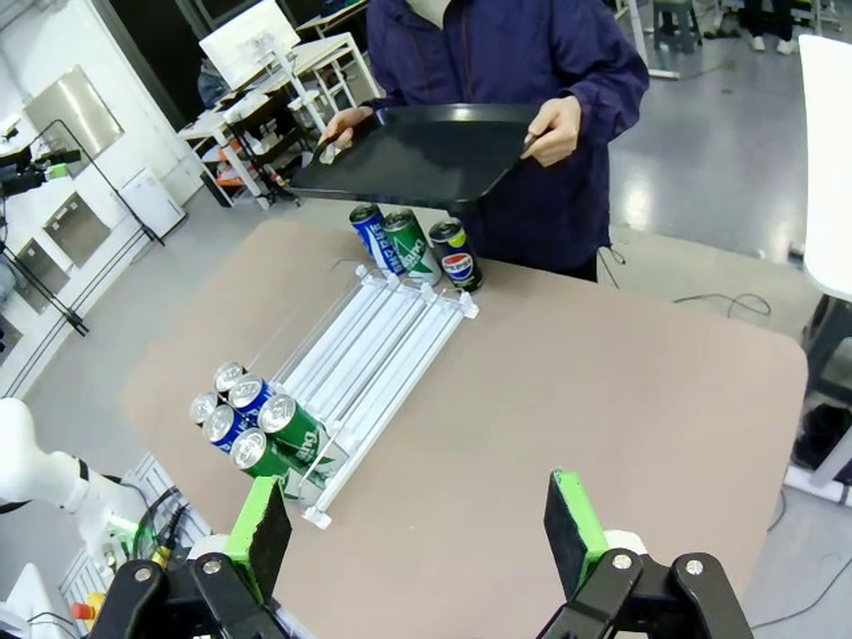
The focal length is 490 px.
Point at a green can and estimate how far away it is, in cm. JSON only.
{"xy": [302, 438], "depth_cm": 54.3}
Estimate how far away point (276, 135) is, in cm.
299.5
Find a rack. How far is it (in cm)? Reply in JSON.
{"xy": [356, 366], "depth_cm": 72.4}
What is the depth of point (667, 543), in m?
0.422
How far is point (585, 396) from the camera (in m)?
0.563
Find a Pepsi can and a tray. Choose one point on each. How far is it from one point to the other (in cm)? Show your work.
Pepsi can: pixel (454, 249), depth ≈ 66.9 cm
Tray: pixel (416, 156), depth ≈ 70.2 cm
Difference in the image plane ≈ 16.1 cm
Depth difference = 70.2 - 66.9 = 3.3 cm
Straight-line distance = √(difference in the image plane² + depth difference²) = √(16.1² + 3.3²) = 16.4 cm
